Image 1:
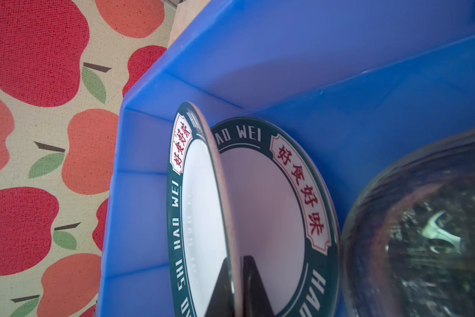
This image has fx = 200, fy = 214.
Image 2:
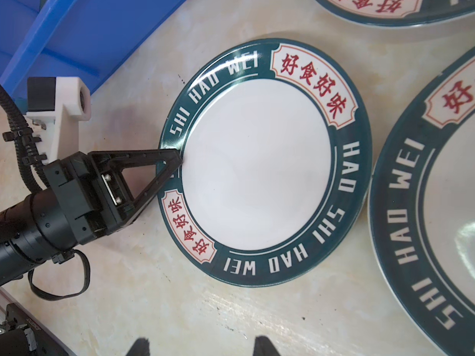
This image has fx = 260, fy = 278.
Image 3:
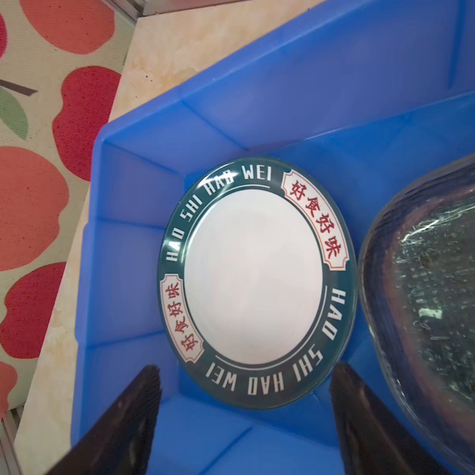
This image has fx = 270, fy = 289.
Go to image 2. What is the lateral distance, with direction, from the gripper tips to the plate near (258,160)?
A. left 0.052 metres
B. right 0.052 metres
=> B
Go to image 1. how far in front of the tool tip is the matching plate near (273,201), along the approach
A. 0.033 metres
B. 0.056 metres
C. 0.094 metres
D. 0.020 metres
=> B
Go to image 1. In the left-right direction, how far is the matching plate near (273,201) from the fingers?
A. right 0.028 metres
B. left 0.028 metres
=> A
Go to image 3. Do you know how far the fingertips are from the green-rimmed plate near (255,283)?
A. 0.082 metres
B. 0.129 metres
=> B
